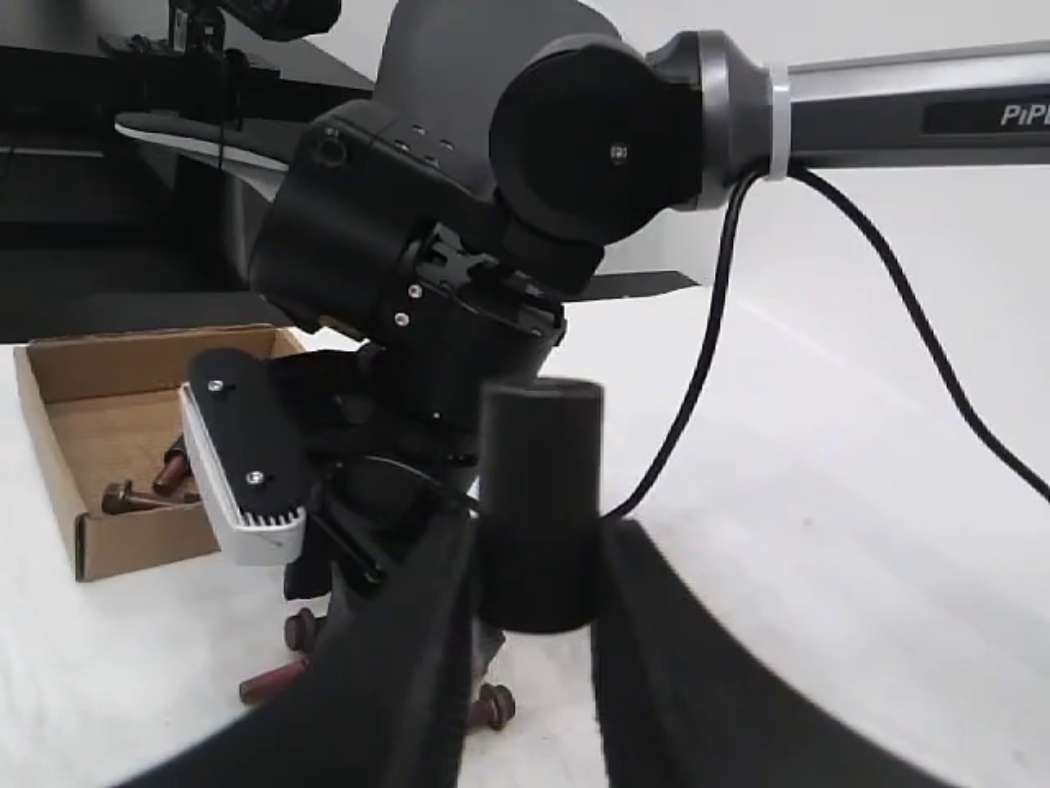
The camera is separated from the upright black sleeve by 0.112 metres.
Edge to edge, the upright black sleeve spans 0.017 metres.
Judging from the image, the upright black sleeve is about 0.035 metres long.
